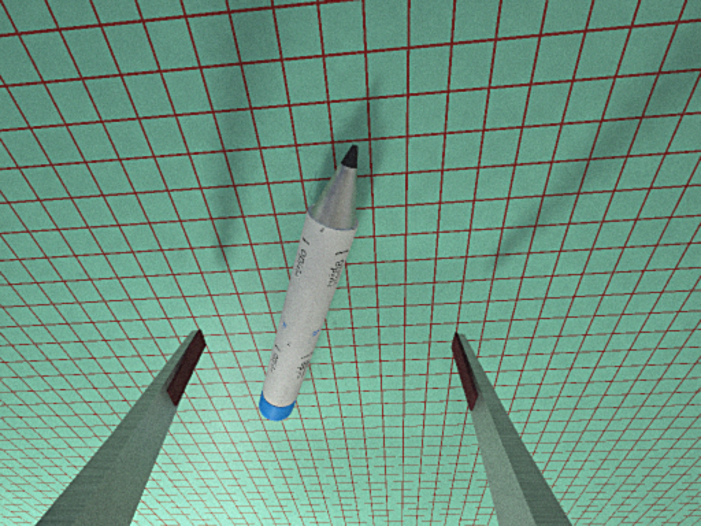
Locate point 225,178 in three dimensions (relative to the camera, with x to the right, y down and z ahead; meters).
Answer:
(-0.041, -0.028, 0.111)

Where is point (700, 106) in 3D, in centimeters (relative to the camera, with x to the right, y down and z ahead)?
(10.1, -4.5, 9.7)

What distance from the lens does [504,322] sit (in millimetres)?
146

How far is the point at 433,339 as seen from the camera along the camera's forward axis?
153mm

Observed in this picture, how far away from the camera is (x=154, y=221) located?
12.1 centimetres

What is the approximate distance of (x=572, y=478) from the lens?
0.226m

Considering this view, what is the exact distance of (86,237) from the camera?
0.125m

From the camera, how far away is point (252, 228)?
0.122 metres

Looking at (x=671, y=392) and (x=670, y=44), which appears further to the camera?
(x=671, y=392)

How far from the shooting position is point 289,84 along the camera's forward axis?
0.095m

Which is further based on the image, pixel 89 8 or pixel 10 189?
pixel 10 189

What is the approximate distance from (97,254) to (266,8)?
0.347 feet

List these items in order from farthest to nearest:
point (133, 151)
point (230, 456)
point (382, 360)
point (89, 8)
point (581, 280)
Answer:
1. point (230, 456)
2. point (382, 360)
3. point (581, 280)
4. point (133, 151)
5. point (89, 8)

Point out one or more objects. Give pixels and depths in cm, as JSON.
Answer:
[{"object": "marker", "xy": [311, 288], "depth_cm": 11.5}]

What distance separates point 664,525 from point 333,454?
281mm

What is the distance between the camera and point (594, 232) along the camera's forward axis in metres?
0.121
